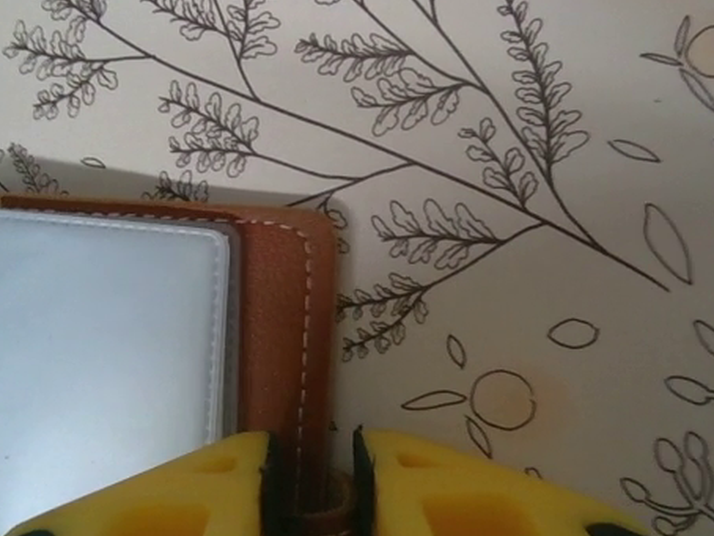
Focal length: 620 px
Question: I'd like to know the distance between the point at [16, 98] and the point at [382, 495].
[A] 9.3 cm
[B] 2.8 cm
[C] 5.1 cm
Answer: A

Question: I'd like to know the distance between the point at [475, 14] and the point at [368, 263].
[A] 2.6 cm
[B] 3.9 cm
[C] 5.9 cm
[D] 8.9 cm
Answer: B

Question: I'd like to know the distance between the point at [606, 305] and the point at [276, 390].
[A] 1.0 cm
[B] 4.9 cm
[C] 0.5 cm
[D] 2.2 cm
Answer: B

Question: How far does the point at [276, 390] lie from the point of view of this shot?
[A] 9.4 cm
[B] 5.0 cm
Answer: A

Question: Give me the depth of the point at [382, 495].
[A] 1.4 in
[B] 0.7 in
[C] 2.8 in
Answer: C

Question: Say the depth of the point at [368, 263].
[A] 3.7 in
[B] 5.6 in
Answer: A

